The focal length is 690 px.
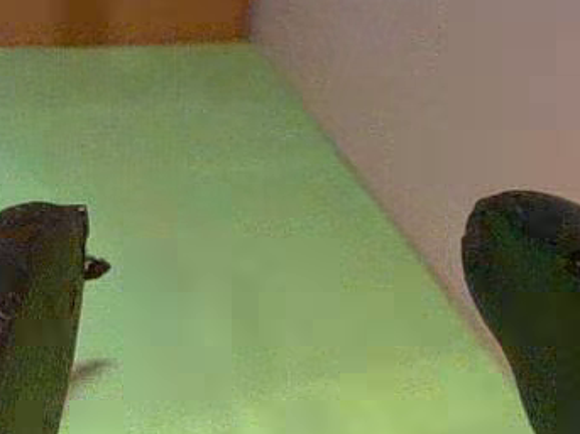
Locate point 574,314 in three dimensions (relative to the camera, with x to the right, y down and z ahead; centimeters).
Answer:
(3.1, 1.1, 8.0)

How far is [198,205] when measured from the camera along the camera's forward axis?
0.461 meters

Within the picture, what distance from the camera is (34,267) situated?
0.072 metres

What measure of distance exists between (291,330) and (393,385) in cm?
6.1

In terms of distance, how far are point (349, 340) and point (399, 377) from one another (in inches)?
1.31

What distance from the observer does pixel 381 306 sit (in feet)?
1.389

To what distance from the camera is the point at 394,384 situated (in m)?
0.376

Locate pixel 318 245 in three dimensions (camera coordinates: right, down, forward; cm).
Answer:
(1.8, 1.8, 45.6)

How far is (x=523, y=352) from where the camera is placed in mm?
93

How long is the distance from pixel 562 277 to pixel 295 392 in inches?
11.38

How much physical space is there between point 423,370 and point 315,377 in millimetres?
63

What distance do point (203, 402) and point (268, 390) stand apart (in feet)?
0.112

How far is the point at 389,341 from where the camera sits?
1.314 ft

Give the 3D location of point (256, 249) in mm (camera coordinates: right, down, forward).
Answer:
(-23, 20, 438)

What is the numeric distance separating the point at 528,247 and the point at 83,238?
0.193ft

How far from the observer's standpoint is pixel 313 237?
0.463 meters

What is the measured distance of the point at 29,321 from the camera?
2.69 inches

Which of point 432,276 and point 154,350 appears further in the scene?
point 432,276

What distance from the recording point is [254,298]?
0.403 meters
